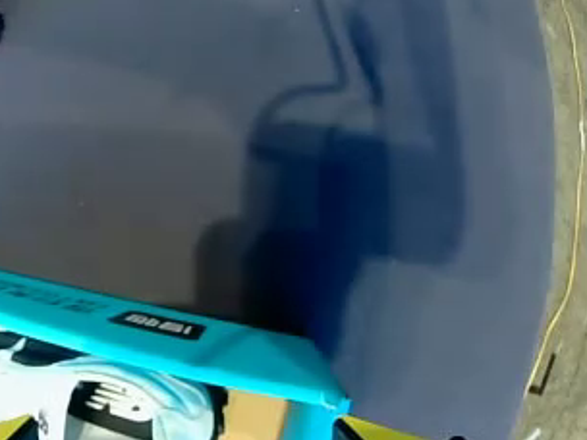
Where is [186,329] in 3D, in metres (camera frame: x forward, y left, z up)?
(0.248, 0.067, -0.070)

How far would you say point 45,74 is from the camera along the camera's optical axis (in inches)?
12.68

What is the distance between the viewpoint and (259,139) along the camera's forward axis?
0.332 meters

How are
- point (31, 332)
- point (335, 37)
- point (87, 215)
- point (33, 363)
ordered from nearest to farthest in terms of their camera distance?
point (31, 332) < point (33, 363) < point (87, 215) < point (335, 37)

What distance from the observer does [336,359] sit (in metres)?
0.318

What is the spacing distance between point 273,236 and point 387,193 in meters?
0.102

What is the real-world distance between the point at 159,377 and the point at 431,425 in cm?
24.6

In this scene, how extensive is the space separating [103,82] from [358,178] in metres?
0.238

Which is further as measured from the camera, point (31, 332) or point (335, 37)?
point (335, 37)

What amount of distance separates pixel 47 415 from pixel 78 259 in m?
0.148

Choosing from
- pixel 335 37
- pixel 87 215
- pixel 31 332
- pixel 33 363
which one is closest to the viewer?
pixel 31 332

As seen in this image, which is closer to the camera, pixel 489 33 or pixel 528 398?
pixel 528 398

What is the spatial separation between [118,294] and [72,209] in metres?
0.085

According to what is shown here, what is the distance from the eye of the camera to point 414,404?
12.62 inches

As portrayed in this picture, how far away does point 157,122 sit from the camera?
1.069ft

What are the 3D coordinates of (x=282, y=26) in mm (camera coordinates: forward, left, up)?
(346, 1, 177)

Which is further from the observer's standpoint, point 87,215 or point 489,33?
point 489,33

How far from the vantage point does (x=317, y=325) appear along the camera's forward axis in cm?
32.0

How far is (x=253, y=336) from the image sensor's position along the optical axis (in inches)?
10.83

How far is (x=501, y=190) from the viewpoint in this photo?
0.349m

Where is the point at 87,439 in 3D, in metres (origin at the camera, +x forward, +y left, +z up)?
(0.230, 0.139, -0.155)

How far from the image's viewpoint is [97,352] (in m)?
0.172

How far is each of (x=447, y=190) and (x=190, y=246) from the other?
225 millimetres
